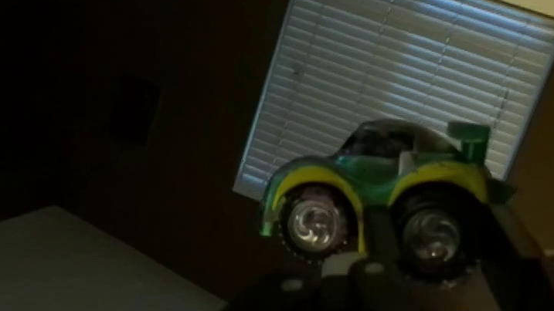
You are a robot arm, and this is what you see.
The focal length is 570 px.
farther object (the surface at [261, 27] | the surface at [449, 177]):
the surface at [261, 27]
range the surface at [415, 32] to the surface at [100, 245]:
5.6 ft
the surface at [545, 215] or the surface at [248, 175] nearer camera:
the surface at [545, 215]
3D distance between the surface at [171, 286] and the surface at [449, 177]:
8.5 ft
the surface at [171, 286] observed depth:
8.6 ft
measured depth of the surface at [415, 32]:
7.1 ft
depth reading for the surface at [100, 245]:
9.0 ft
